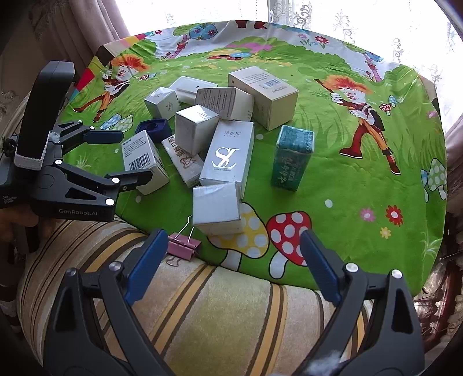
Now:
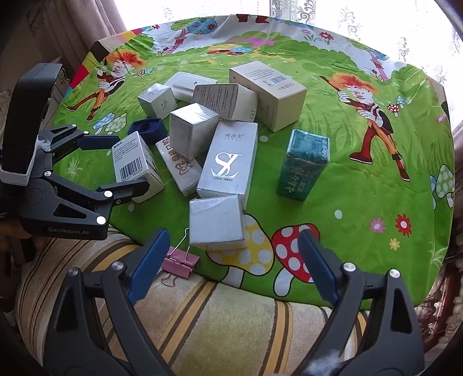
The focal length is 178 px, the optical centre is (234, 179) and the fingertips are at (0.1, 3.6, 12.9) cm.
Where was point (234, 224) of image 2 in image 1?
[231, 206]
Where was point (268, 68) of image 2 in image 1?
[263, 73]
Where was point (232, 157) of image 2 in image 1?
[231, 151]
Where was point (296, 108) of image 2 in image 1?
[289, 109]
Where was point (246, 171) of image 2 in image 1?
[243, 162]
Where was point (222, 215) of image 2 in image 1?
[221, 199]
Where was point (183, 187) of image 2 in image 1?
[187, 179]
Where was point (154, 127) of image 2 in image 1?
[160, 126]
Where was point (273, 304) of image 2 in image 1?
[269, 286]
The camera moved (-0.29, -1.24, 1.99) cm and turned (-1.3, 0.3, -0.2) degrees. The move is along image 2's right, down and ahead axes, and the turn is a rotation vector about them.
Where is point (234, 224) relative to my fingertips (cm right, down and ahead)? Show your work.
Match in image 1: (231, 206)
Lens distortion: small
Without the rotation = (231, 206) rotated by (1.3, -0.3, 0.2) degrees = (230, 202)
Disparity in y = 202 - 224 = -22 px
Pixels from centre = 202 - 179 = 23 px
Depth = (focal length × move down - pixels from centre × move ahead) / disparity = (178 × (-1.24) - 23 × 1.99) / (-22) = (-220.72 - 45.77) / (-22) = -266.49 / (-22) = 12.1 cm
Right of the camera = (x - centre x) × depth / focal length = (234 - 234) × 12.1 / 178 = 0.0 cm
Down from the camera = (y - centre y) × depth / focal length = (224 - 179) × 12.1 / 178 = 3.1 cm
From the fingertips = (right, down, depth) - fingertips = (0.0, 3.1, 12.1) - (0.1, 3.6, 12.9) = (-0.1, -0.5, -0.8) cm
Would closing now pinch that exact spot? yes
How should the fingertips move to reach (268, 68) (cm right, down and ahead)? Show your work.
Match in image 1: (263, 73)
Lens distortion: too large to triangulate
Depth by eye ≈ 20.0 cm
Right of the camera ≈ 4.4 cm
Down from the camera ≈ -14.6 cm
From the fingertips = (right, down, depth) - fingertips = (4.4, -14.6, 20.0) - (0.1, 3.6, 12.9) = (4.3, -18.2, 7.1) cm
Would closing now pinch that exact spot? no
